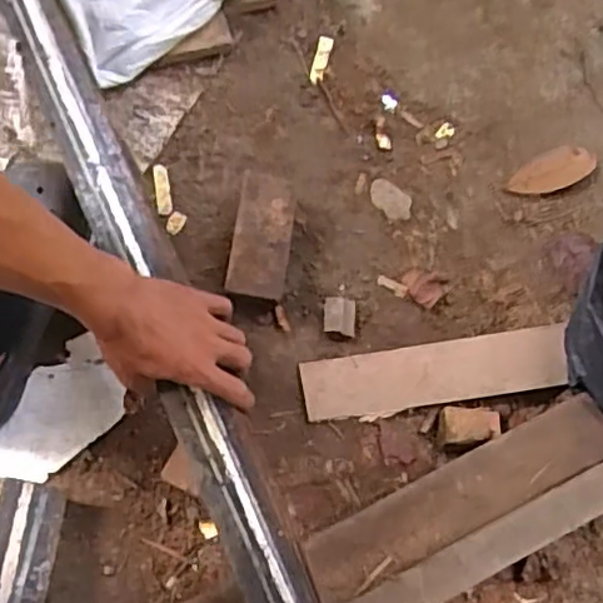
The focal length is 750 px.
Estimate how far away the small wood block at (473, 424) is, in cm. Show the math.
Edge pixels: (438, 426), (501, 426)
Actual size: about 6.0 cm
Size in the image = 501 - 438 = 63 px
Distance from the camera = focal length * actual size / size in the image = 750 * 6.0 / 63 = 71.4 cm
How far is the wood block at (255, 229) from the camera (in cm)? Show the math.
Edge pixels: (273, 175), (252, 299)
Actual size: about 12.5 cm
Size in the image = sqrt((273 - 252)^2 + (299 - 175)^2) = 126 px
Distance from the camera = focal length * actual size / size in the image = 750 * 12.5 / 126 = 74.4 cm
